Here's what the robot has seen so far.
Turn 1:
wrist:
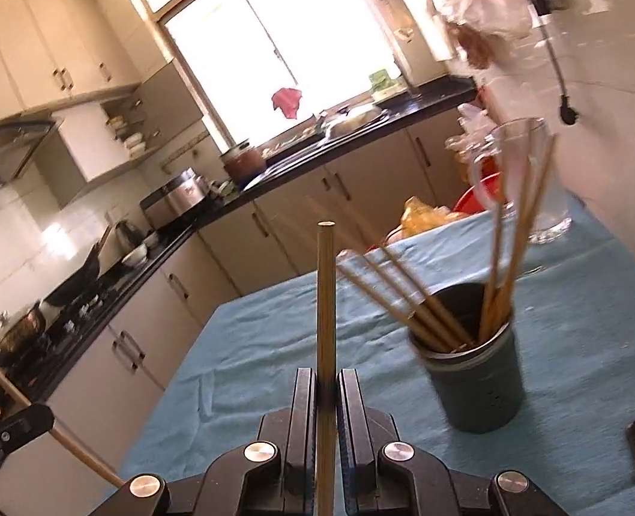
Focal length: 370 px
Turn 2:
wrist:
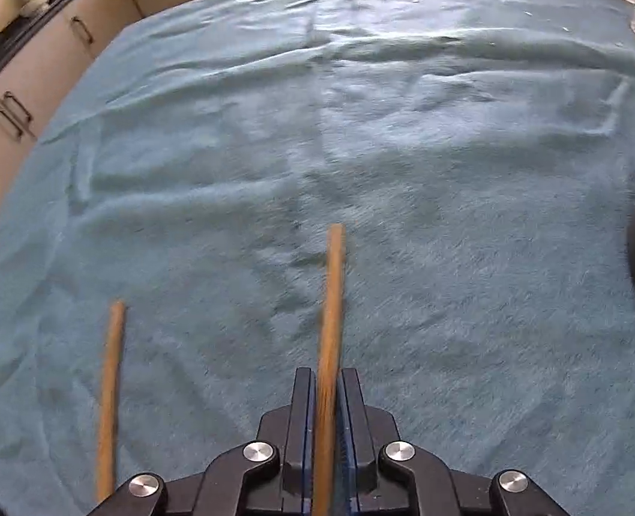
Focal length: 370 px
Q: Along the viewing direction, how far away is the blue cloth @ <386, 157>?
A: Roughly 0.17 m.
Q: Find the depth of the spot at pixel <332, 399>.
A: Roughly 0.12 m.
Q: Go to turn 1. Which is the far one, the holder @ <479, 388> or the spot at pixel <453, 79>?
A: The spot at pixel <453, 79>.
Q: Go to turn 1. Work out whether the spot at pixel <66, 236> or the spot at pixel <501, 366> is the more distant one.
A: The spot at pixel <66, 236>.
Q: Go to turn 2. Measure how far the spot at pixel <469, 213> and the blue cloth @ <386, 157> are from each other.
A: Roughly 0.05 m.
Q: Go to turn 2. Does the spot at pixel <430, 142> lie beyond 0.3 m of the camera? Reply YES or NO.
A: NO.
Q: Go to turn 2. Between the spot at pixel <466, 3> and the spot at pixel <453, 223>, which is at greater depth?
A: The spot at pixel <466, 3>.
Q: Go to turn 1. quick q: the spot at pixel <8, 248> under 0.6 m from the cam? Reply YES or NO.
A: NO.
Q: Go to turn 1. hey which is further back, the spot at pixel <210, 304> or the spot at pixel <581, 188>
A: The spot at pixel <210, 304>.
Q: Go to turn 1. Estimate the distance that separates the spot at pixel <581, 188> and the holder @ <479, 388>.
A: Roughly 0.66 m.
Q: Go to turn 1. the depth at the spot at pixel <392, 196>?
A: Roughly 1.52 m.
